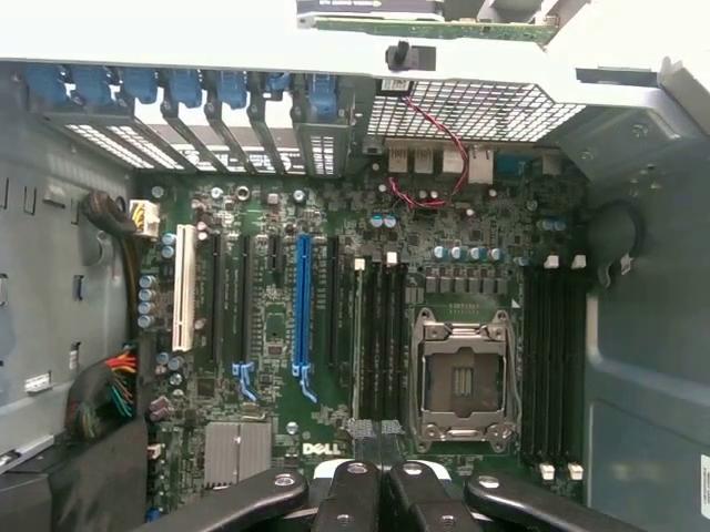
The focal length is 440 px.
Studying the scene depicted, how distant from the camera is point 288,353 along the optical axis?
0.31m

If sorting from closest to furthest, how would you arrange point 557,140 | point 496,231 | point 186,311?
point 557,140
point 186,311
point 496,231

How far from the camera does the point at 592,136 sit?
246 mm

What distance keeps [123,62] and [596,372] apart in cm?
33.6

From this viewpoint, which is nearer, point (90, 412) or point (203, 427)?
point (90, 412)

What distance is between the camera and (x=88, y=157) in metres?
0.26

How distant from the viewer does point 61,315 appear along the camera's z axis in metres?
0.23

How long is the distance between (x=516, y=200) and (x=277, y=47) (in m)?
0.22

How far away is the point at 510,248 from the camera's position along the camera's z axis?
32.3cm

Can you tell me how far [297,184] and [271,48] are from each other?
153 mm

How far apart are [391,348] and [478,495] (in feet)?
0.74

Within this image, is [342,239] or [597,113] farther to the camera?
[342,239]

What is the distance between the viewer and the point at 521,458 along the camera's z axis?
12.50 inches

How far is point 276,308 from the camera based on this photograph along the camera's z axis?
314mm

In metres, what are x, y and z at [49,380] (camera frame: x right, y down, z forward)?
(-0.160, 0.058, 0.227)

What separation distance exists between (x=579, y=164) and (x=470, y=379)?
163mm

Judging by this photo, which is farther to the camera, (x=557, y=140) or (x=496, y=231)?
(x=496, y=231)

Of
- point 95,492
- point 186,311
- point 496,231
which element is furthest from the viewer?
point 496,231

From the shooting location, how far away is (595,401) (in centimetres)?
31.0

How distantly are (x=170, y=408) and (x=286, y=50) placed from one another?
0.25m

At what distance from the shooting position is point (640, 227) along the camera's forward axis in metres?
0.27

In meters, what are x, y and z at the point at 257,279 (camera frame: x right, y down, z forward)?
(-0.069, 0.006, 0.314)

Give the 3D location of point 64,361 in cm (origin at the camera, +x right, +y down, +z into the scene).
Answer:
(-16.0, 5.0, 23.9)
